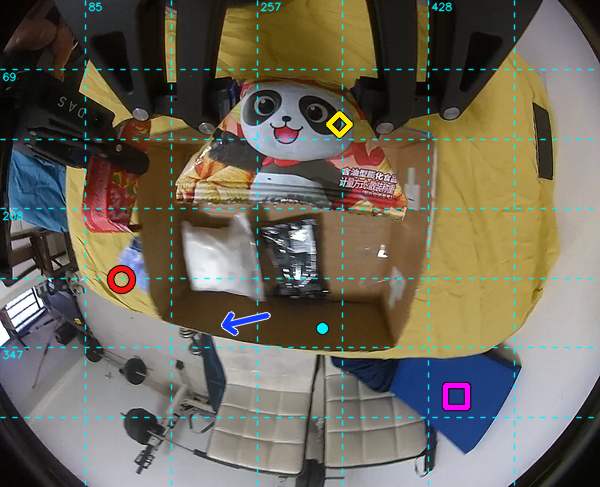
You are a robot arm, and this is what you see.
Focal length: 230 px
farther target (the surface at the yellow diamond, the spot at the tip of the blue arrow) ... The spot at the tip of the blue arrow
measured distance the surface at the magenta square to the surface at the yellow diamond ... 0.73 m
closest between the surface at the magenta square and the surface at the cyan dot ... The surface at the cyan dot
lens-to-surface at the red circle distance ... 0.41 m
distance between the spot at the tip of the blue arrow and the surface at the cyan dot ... 0.14 m
